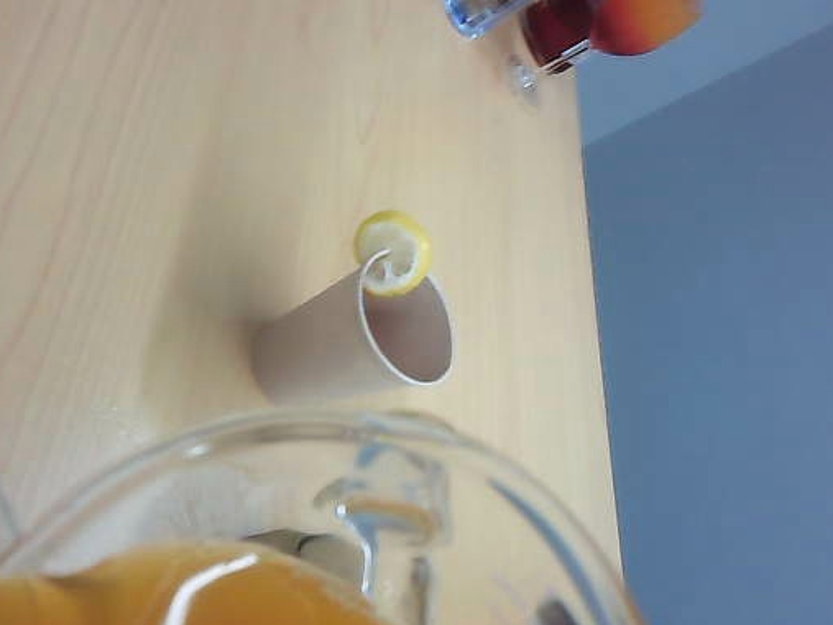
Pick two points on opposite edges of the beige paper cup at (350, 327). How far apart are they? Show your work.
Actual size ≈ 10.8 cm
Edge pixels: (254, 341), (448, 314)
Size in the image = √((448 - 254)² + (341 - 314)²) = 196 px
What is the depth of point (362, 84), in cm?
59.1
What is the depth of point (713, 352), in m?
1.897
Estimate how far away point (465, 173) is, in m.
0.687
